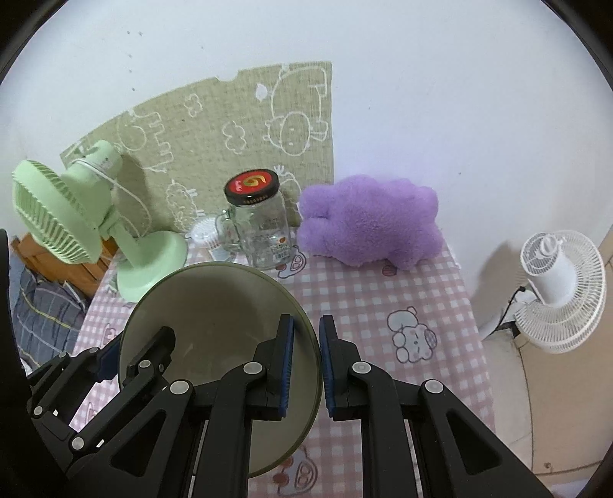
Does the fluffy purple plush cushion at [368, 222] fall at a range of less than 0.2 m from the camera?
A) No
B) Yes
A

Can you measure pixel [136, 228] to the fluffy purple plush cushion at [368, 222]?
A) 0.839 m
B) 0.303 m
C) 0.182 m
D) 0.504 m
D

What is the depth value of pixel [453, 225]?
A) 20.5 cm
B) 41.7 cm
B

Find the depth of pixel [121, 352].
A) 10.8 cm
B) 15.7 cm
A

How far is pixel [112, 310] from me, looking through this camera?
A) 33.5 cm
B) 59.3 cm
A

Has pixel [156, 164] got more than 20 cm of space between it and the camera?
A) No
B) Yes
B

